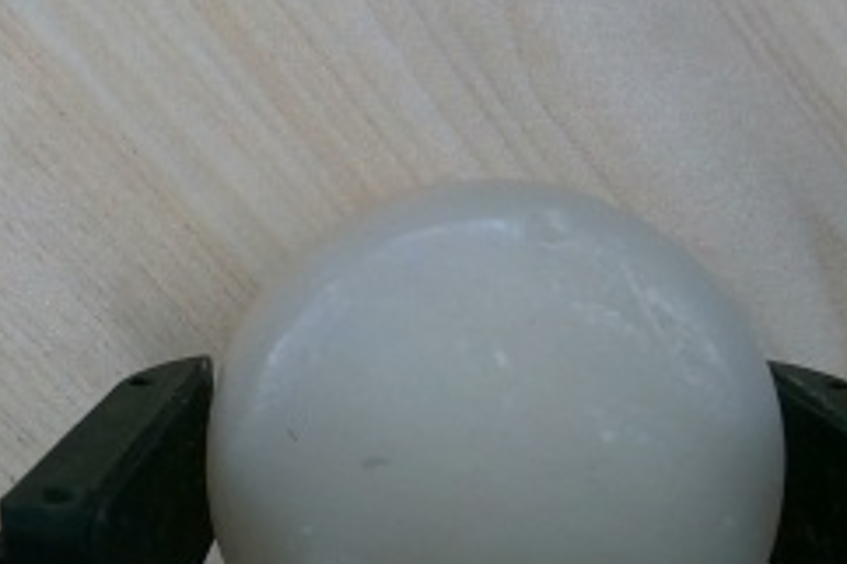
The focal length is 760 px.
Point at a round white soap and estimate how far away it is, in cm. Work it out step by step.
Location: (498, 453)
Edge pixels: (211, 464), (782, 464)
Span in pixels = 782 - 211 = 571 px
True span ≈ 6.1 cm
Distance from the camera = focal length · true span / span in pixels = 760 · 6.1 / 571 = 8.1 cm
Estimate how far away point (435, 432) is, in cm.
7.5
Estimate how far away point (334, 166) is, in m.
0.110
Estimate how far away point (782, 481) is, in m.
0.083
